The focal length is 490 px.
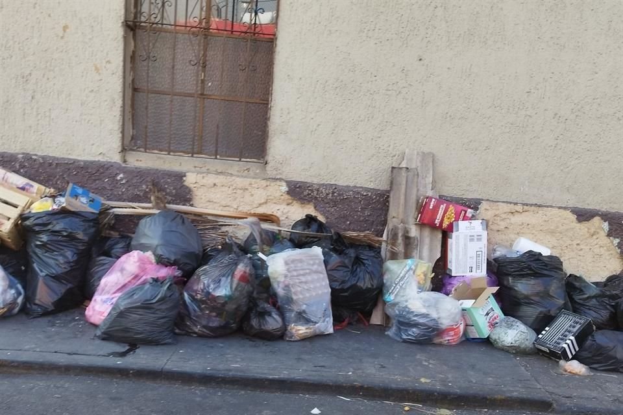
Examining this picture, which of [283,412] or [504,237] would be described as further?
[504,237]

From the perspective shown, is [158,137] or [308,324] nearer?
[308,324]

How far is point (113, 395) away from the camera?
106 inches

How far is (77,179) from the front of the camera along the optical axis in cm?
414

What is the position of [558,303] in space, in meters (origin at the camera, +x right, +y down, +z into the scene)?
(1.81, 0.71, 3.64)

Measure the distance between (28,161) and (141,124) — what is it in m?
0.95

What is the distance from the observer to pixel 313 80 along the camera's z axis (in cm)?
403

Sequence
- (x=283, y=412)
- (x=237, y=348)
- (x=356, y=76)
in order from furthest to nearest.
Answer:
(x=356, y=76)
(x=237, y=348)
(x=283, y=412)

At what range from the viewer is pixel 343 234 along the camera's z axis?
400 centimetres

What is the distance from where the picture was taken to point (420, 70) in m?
4.02

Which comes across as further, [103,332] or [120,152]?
[120,152]

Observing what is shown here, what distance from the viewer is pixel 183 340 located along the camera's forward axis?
10.7 feet

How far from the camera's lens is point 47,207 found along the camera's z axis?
3662mm

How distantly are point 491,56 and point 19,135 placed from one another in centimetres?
393

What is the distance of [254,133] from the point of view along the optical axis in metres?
4.33

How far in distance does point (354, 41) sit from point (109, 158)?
7.35 ft

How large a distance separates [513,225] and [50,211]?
11.9 feet

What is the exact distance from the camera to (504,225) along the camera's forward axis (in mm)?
4184

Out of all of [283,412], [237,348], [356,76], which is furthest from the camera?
[356,76]

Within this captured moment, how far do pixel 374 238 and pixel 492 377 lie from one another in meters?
1.37

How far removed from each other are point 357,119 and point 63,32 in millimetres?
2471

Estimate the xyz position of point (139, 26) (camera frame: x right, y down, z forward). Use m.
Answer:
(-1.43, -1.51, 4.13)

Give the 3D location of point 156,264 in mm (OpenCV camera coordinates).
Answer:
(-1088, 404, 3479)
